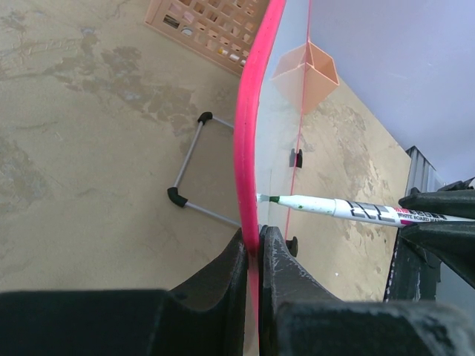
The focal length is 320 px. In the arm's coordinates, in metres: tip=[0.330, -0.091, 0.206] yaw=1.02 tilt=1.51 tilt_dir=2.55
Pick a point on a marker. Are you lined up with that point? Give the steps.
Marker: pixel (344, 209)
Where the gripper would land if lowered vertically: (136, 324)
Gap right in the picture ≈ 0.040 m
Gap up in the picture ≈ 0.020 m
Picture right, in the arm's axes = (cos(yaw), sin(yaw)) = (cos(1.02), sin(1.02)) = (0.523, 0.852)
Picture up, in the arm's axes = (-sin(yaw), cos(yaw)) = (-0.852, 0.523)
Move = gap right × picture right + gap up × picture up = 0.040 × (0.523, 0.852) + 0.020 × (-0.852, 0.523) = (0.004, 0.045) m
New position = tip + move = (0.330, -0.091) + (0.004, 0.045) = (0.334, -0.046) m
Length of the move = √(0.004² + 0.045²) = 0.045 m
Lined up (within 0.02 m)? 0.045 ≥ 0.02, so no
